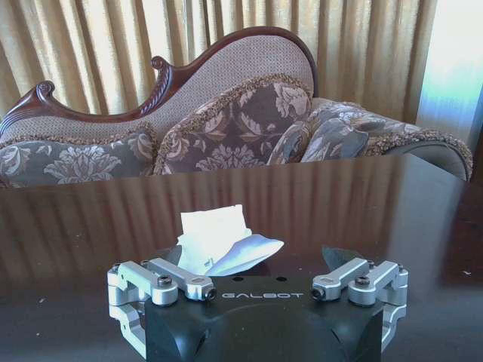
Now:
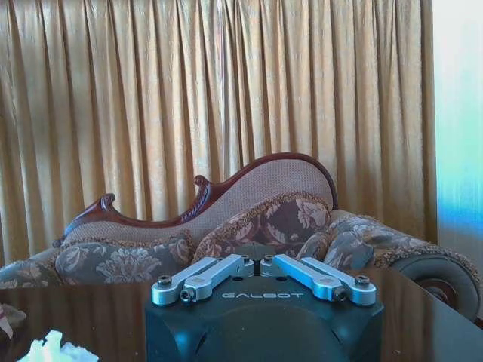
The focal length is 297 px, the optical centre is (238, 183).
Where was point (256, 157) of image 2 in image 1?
[225, 33]
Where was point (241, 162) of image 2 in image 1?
[207, 40]
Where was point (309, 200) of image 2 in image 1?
[288, 85]
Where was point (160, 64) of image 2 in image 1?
out of view
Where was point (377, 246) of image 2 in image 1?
[369, 134]
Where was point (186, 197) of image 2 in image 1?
[144, 86]
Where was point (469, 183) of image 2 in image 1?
[463, 65]
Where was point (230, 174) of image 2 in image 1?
[195, 55]
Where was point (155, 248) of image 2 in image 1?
[112, 145]
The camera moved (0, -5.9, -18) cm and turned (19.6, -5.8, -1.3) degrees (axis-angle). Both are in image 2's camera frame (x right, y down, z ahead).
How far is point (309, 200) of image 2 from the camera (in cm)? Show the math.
In image 1: (288, 85)
Lens distortion: small
With the camera's turn undone = (288, 85) rotated by (-19.6, 5.8, 1.3) degrees = (318, 191)
Parallax in x = 318 - 309 = 9 px, too small to triangulate
Depth ≈ 152.3 cm
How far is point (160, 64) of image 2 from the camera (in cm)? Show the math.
In image 1: out of view, so can't triangulate
Depth ≈ 225.5 cm
